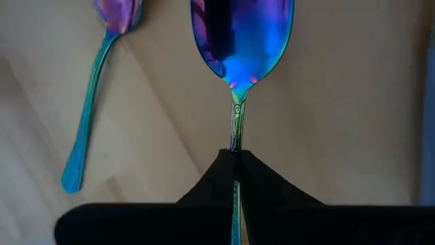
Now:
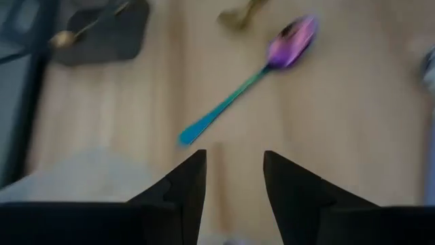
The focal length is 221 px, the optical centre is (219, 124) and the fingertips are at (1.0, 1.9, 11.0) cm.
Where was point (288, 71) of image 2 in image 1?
[138, 28]
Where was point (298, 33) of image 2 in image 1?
out of view
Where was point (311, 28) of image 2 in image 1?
out of view
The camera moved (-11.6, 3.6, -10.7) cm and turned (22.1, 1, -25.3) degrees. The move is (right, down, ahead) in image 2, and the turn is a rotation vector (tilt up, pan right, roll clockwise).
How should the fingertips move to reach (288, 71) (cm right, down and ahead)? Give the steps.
Same point in image 1: (138, 28)
Lens distortion: small
With the camera's turn undone = (138, 28) rotated by (-22.1, -1, 25.3) degrees = (169, 93)
Disparity in x = 169 - 288 = -119 px
Pixels from centre = 169 - 219 = -50 px
Depth = (focal length · move right - pixels from centre · move ahead) / disparity = (221 · (-11.6) - (-50) · (-10.7)) / (-119) = (-2563.6 - 535) / (-119) = -3098.6 / (-119) = 26.0 cm
Right of the camera ≈ 8.3 cm
Down from the camera ≈ -6.3 cm
From the fingertips = (right, down, depth) - fingertips = (8.3, -6.3, 26.0) - (1.0, 1.9, 11.0) = (7.3, -8.2, 15.0) cm
If I closed now, would that point be between the fingertips? no
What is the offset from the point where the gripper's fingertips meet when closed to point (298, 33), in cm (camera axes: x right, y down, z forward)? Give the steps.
Same point in image 1: out of view, so can't triangulate
Estimated depth ≈ 23.6 cm
Right of the camera ≈ 8.5 cm
Down from the camera ≈ -9.9 cm
From the fingertips = (right, down, depth) - fingertips = (8.5, -9.9, 23.6) - (1.0, 1.9, 11.0) = (7.5, -11.8, 12.6) cm
If I closed now, would that point be between the fingertips? no
